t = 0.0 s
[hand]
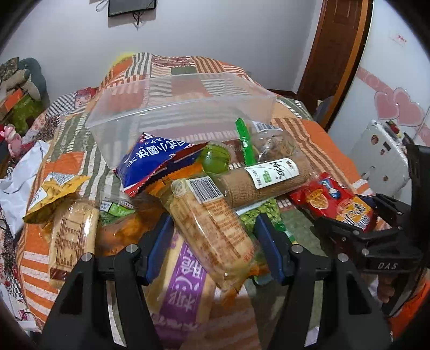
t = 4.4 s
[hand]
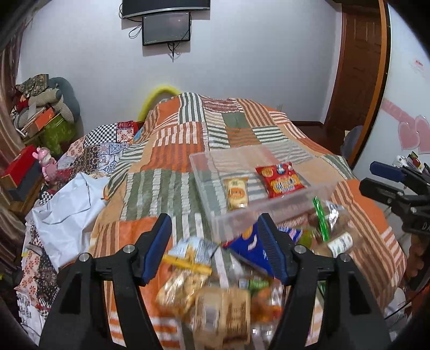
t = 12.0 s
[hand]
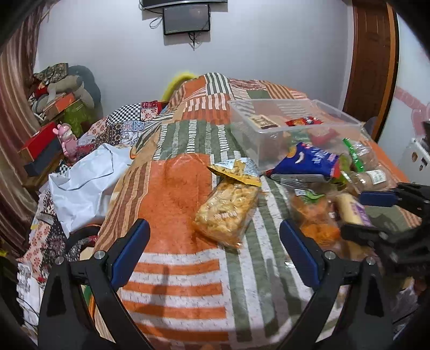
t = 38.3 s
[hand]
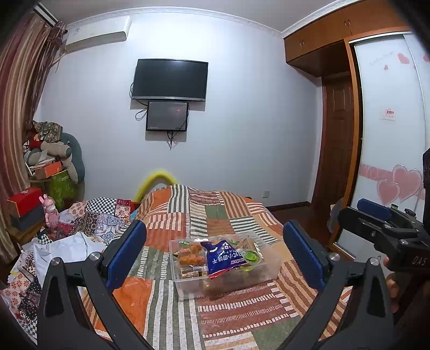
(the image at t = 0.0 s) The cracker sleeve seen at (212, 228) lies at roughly 96 millimetres from the camera.
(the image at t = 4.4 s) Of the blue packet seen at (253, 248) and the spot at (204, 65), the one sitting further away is the spot at (204, 65).
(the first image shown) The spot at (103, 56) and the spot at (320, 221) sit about 1685 millimetres from each other.
